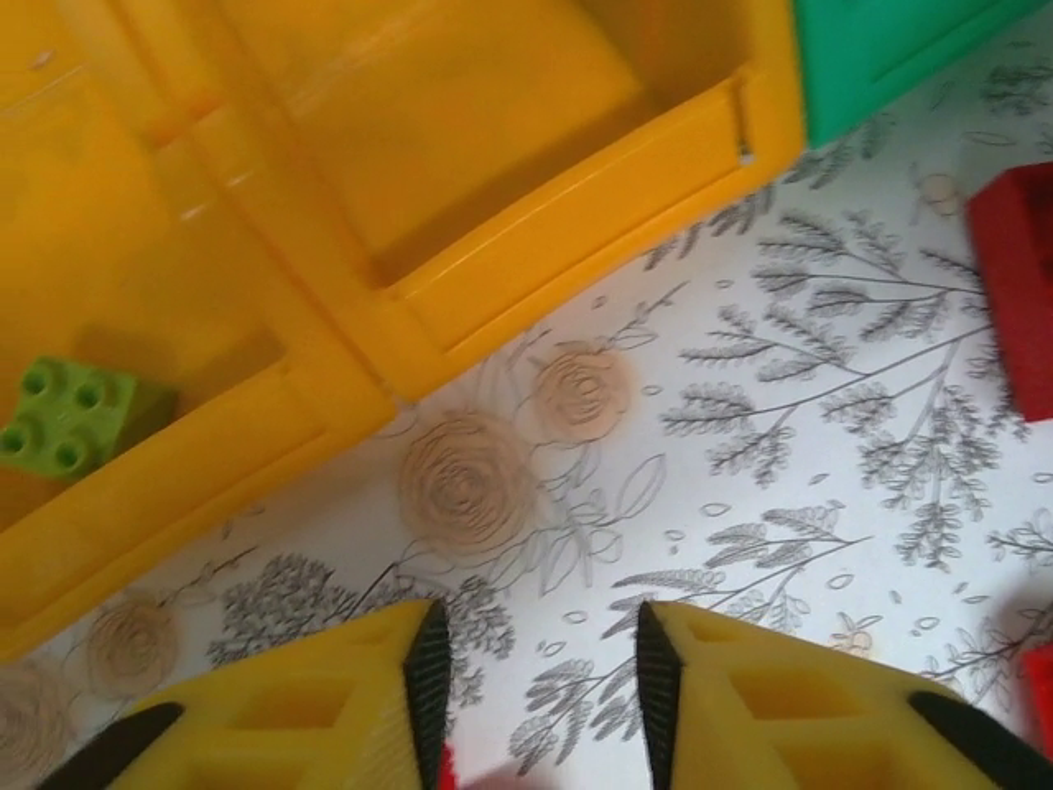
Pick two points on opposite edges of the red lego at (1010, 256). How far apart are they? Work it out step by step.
Actual size ≈ 5.6 cm
Endpoints: (1010, 170), (1010, 385)
Apparent size = 385 - 170 = 215 px
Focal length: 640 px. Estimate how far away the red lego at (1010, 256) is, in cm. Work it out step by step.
Depth = focal length * actual size / apparent size = 640 * 5.6 / 215 = 16.7 cm
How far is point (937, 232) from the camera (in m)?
0.183
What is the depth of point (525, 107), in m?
0.198
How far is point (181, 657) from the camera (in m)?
0.180
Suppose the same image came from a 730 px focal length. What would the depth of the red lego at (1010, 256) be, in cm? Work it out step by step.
Depth = focal length * actual size / apparent size = 730 * 5.6 / 215 = 19.0 cm
